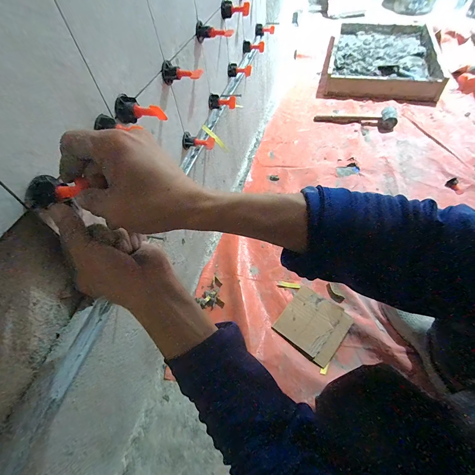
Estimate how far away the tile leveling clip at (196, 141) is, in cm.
49.3
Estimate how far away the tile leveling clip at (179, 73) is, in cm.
40.1
